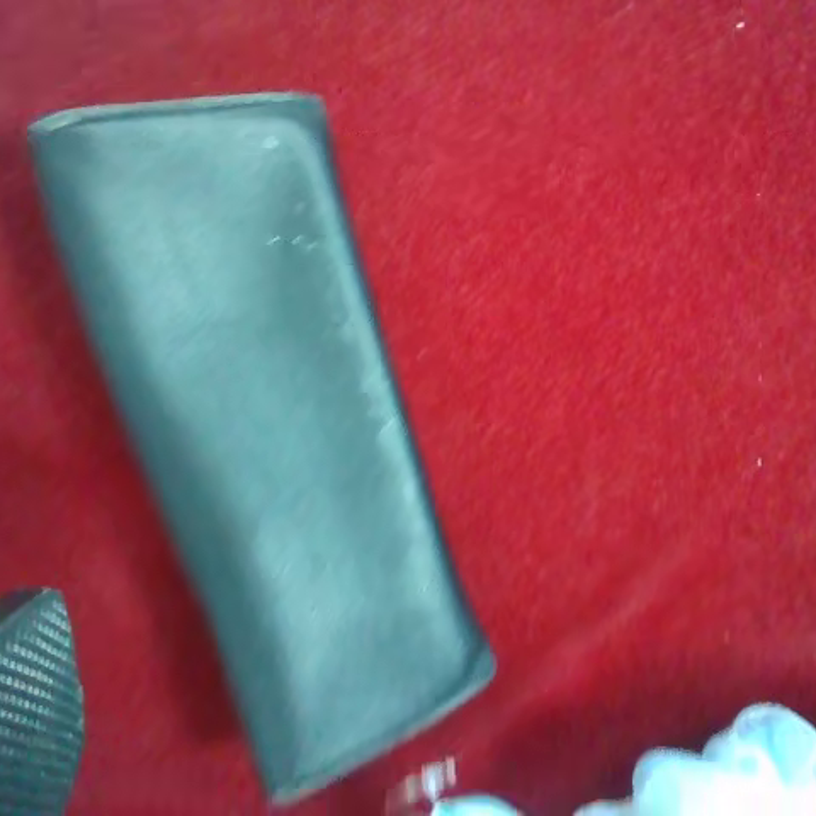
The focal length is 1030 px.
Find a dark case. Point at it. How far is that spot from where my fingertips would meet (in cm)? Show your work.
Where the fingertips would meet: pixel (472, 651), depth ≈ 12.0 cm
Dark case: pixel (199, 221), depth ≈ 25.0 cm
Forward = object depth - fingertip depth = 25.0 - 12.0 = 13.0 cm
Right of the fingertips ≈ -6.1 cm
Down from the fingertips ≈ -7.3 cm
Distance = √(forward² + right² + down²) = √(13.0² + (-6.1)² + (-7.3)²) = 16.1 cm
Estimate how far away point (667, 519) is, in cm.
30.6
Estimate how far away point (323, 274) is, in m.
0.26
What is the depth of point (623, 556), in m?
0.31
